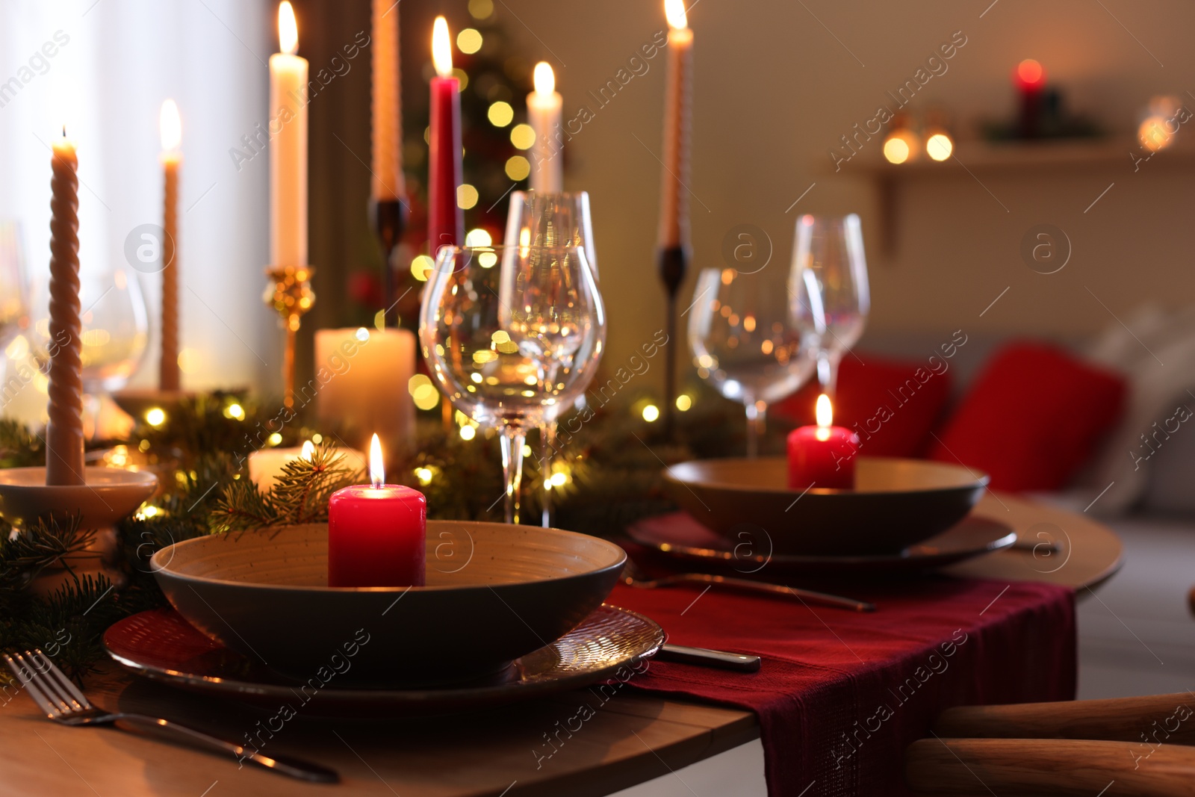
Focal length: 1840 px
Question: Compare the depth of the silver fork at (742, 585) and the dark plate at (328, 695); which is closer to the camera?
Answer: the dark plate

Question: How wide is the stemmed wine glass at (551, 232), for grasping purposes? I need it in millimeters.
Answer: 61 millimeters

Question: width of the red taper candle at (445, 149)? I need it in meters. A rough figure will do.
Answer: 0.02 meters

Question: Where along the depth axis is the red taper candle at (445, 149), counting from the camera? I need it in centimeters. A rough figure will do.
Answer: 123 centimeters

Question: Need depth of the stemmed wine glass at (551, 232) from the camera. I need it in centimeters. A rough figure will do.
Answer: 112 centimeters

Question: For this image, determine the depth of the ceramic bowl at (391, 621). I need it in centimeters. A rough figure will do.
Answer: 79 centimeters

